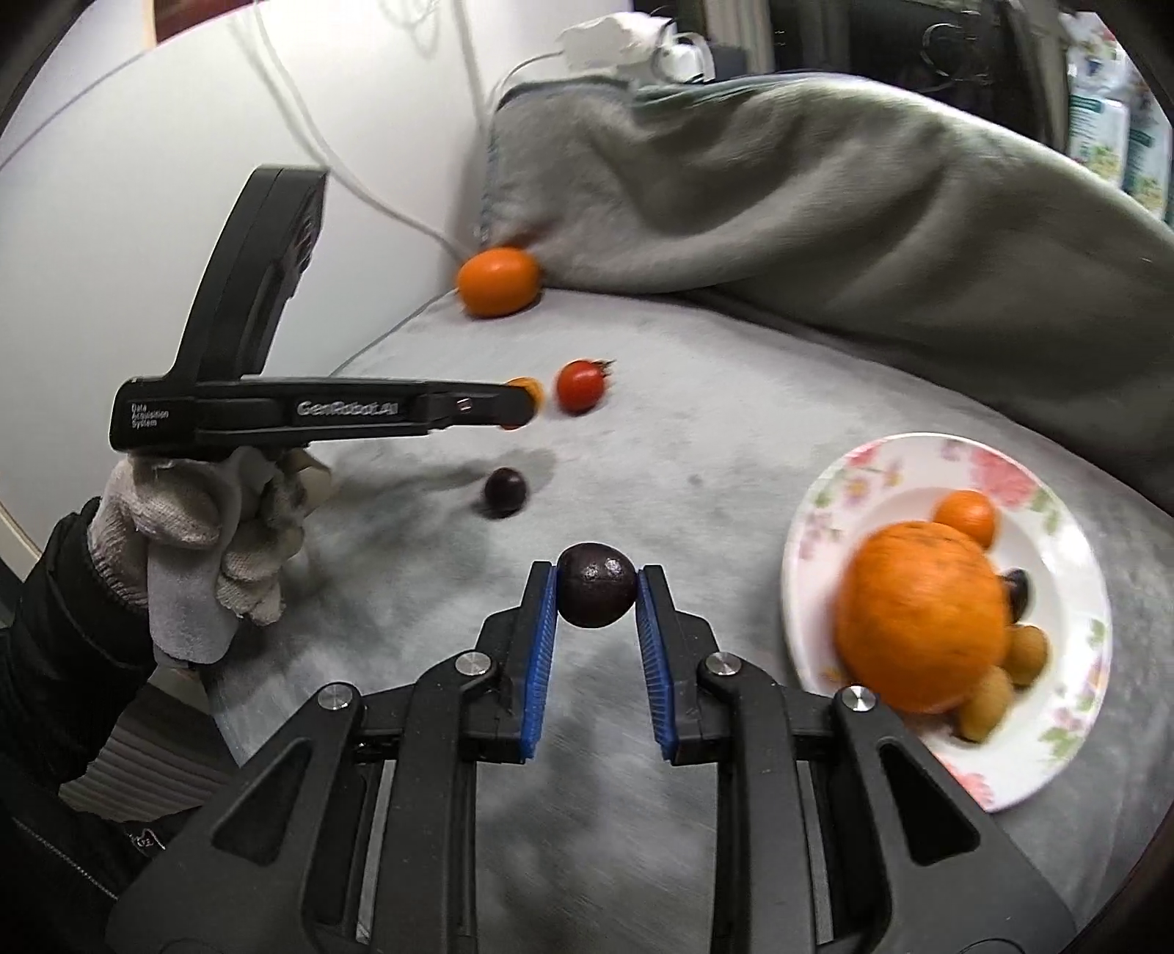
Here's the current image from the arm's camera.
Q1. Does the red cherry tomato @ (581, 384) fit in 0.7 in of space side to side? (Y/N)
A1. N

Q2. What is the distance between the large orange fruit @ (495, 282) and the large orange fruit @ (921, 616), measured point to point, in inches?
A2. Looks like 15.0 in.

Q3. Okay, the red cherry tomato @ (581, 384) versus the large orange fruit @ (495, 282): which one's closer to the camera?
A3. The red cherry tomato is the nearer one.

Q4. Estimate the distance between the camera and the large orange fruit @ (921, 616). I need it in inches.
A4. Close to 3.9 in.

